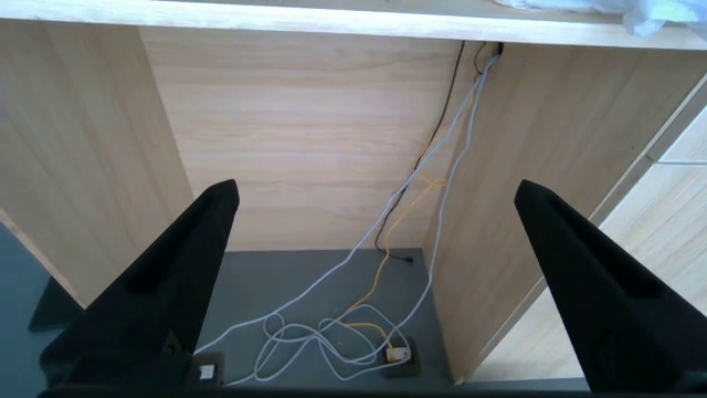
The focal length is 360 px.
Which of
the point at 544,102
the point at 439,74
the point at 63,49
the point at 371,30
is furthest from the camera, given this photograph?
the point at 439,74

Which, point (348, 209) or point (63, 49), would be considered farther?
point (348, 209)

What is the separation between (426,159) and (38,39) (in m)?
0.84

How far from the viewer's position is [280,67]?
832mm

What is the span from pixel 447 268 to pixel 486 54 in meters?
0.58

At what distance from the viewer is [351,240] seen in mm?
1292

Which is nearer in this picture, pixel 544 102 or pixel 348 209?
pixel 544 102

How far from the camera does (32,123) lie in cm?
50.3

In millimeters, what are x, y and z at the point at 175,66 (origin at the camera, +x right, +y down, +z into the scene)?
(-397, -320, 811)

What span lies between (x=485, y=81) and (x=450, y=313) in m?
0.64

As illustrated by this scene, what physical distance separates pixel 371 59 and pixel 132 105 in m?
0.51

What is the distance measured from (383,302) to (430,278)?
0.18 meters

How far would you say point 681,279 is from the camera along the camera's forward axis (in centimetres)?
64.8

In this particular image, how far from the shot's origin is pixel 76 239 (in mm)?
605

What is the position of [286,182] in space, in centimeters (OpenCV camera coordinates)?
(-20.1, -8.5, 108.0)

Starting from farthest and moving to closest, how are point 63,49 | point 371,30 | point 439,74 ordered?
point 439,74
point 63,49
point 371,30

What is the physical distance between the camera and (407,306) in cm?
120.0

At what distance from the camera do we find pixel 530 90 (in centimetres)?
70.1

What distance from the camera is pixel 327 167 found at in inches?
41.39

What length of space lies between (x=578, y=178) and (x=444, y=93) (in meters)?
0.42

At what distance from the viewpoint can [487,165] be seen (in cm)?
86.2

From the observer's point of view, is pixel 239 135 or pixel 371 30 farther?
pixel 239 135

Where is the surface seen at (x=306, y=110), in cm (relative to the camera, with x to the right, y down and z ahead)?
(-12.2, -25.2, 91.5)
